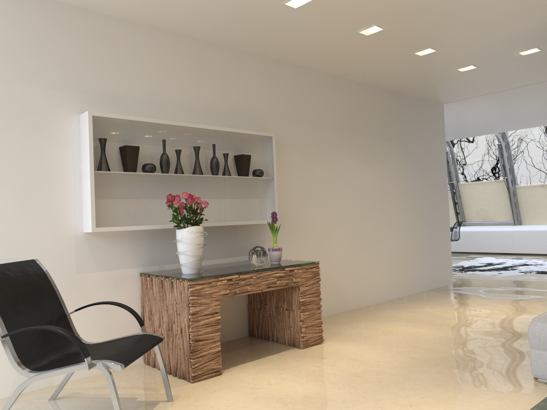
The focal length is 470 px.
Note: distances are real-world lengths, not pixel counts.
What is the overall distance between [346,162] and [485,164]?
8.00 meters

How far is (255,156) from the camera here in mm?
4695

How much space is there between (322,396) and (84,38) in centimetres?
322

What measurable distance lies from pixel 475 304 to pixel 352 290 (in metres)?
1.53

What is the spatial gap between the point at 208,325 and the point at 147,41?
97.8 inches

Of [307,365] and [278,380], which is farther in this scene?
[307,365]

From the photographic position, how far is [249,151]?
464 cm

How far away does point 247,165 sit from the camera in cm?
461

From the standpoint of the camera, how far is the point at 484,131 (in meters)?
10.5

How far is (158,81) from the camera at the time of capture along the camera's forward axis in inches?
165

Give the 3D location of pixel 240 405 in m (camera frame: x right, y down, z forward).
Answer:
(-0.21, 1.26, 2.97)

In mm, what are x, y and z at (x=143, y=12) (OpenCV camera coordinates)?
(-1067, -1586, 3901)

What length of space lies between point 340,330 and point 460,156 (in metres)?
9.48

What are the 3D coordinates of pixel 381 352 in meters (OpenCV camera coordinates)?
(0.91, 1.24, 3.99)

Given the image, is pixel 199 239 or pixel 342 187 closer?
pixel 199 239

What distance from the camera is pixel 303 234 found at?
534 cm

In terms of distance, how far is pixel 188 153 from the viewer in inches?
164

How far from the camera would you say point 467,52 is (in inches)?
205

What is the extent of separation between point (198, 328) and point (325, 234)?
2489mm

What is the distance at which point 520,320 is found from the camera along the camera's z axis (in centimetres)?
491

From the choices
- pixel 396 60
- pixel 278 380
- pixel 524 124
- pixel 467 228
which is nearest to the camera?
pixel 278 380

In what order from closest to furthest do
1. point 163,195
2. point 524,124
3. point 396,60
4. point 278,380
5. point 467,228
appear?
1. point 278,380
2. point 163,195
3. point 396,60
4. point 524,124
5. point 467,228

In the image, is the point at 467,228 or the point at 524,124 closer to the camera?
the point at 524,124
